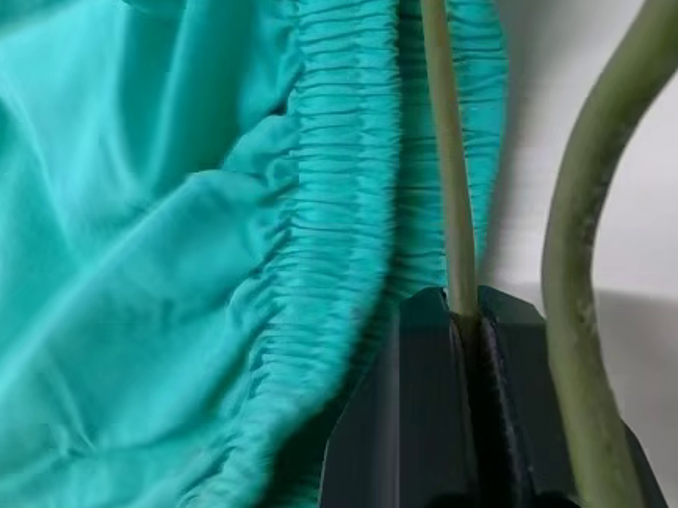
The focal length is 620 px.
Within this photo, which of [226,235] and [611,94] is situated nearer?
[611,94]

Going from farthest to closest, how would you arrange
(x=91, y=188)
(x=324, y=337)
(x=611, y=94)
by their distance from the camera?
(x=91, y=188), (x=324, y=337), (x=611, y=94)

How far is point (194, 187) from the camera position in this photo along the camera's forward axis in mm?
121

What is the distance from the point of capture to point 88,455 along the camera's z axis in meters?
0.152

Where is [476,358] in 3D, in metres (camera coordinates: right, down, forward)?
(0.017, 0.013, 0.074)

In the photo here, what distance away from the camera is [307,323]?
106mm

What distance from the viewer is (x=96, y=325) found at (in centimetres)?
13.9

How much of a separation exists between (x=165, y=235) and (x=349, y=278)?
0.131ft

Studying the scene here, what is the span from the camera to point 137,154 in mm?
135

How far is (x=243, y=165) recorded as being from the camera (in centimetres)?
11.8

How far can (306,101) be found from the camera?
11.5 centimetres

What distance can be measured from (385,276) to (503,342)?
0.042m

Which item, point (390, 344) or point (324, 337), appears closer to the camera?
point (390, 344)

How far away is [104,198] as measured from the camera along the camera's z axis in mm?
146

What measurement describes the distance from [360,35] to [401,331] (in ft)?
0.197

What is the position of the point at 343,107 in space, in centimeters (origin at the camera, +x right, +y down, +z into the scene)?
(0.1, -2.6, 11.0)

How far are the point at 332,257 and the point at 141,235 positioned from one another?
0.042 meters
